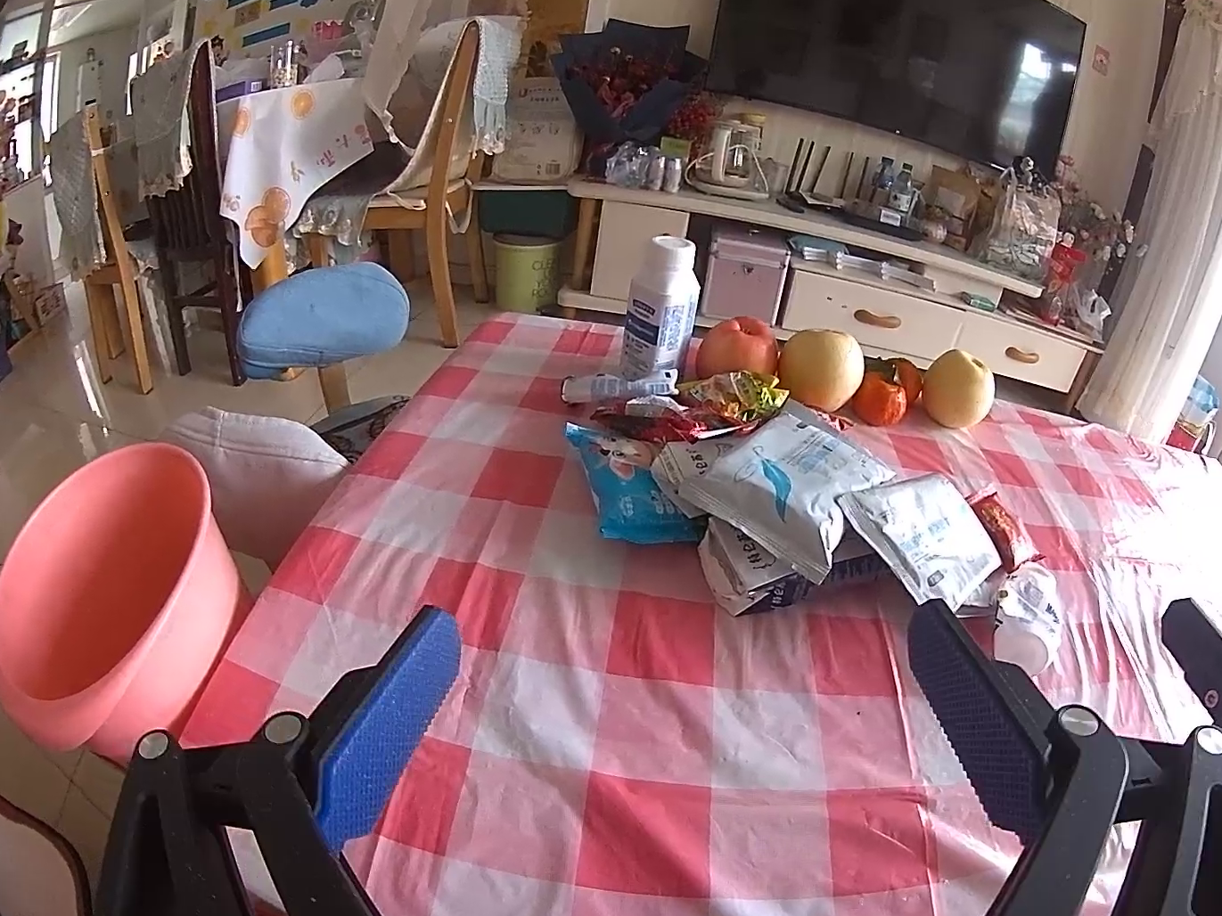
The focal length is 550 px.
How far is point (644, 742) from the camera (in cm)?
23.4
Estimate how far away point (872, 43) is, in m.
1.249
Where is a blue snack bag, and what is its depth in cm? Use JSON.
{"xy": [636, 494], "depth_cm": 33.8}
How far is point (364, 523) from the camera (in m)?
0.310
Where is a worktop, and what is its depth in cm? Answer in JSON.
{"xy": [650, 757], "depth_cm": 22.8}
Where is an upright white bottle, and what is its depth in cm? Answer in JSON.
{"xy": [660, 307], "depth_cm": 44.0}
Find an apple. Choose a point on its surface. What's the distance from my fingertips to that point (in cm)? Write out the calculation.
Where the fingertips would meet: at (687, 598), depth ≈ 13.1 cm
Apple: at (739, 347), depth ≈ 47.3 cm
Ahead = object depth − fingertip depth = 47.3 − 13.1 = 34.2 cm
Right of the fingertips ≈ 4.5 cm
Down from the fingertips ≈ -12.9 cm
Total distance = √(ahead² + right² + down²) = √(34.2² + 4.5² + (-12.9)²) = 36.8 cm
